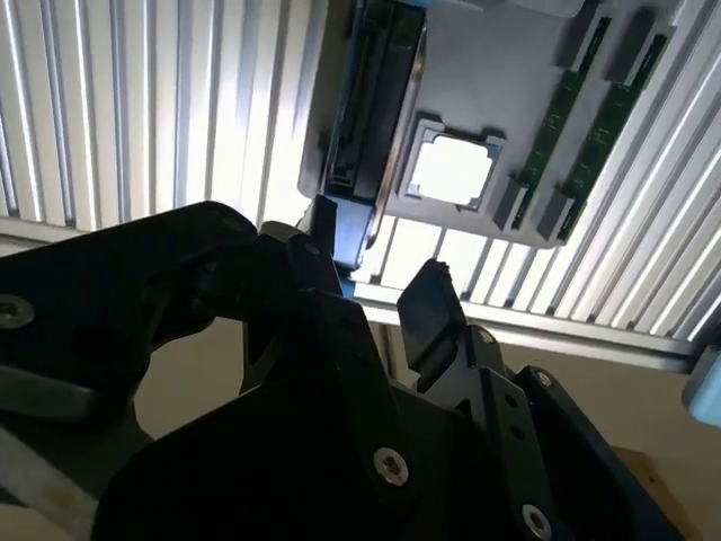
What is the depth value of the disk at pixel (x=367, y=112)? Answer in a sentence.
Seen from the camera, the disk at pixel (x=367, y=112) lies at a depth of 15.6 centimeters.
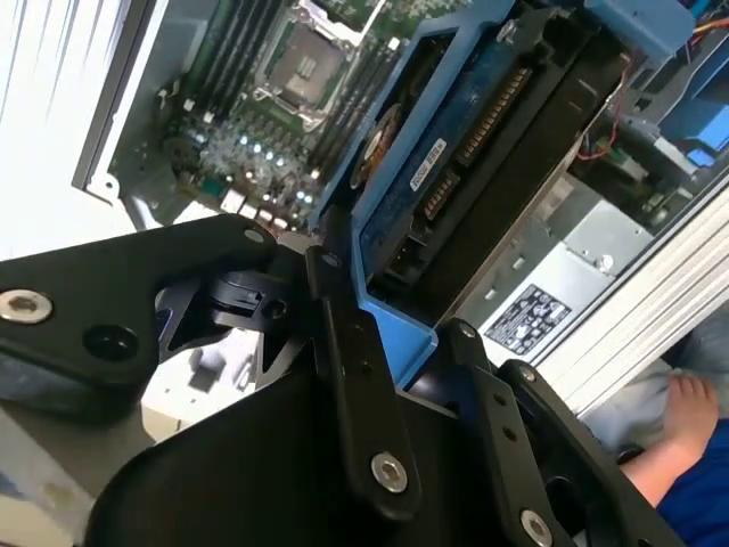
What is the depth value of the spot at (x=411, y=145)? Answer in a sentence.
Seen from the camera, the spot at (x=411, y=145) lies at a depth of 13.5 centimeters.
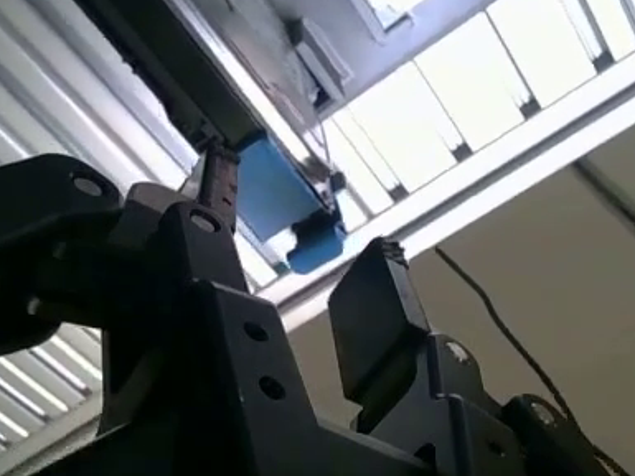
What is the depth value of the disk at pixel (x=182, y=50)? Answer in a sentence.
Seen from the camera, the disk at pixel (x=182, y=50) lies at a depth of 16.0 centimeters.
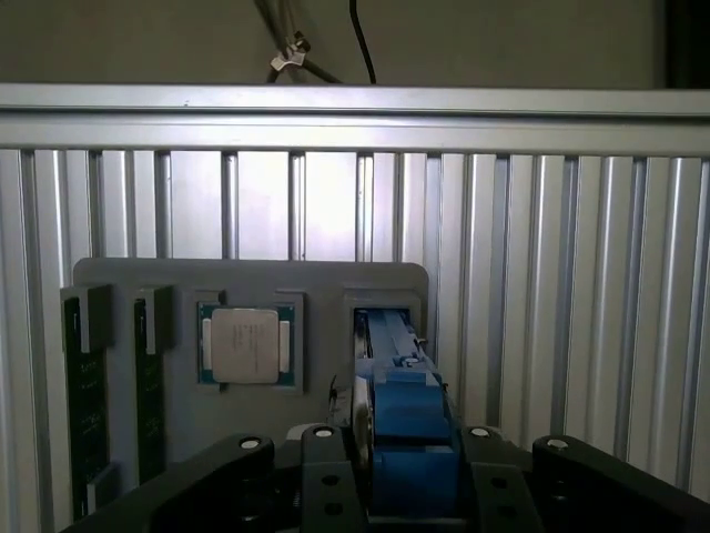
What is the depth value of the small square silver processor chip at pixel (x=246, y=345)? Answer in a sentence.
Seen from the camera, the small square silver processor chip at pixel (x=246, y=345) lies at a depth of 24.0 centimeters.
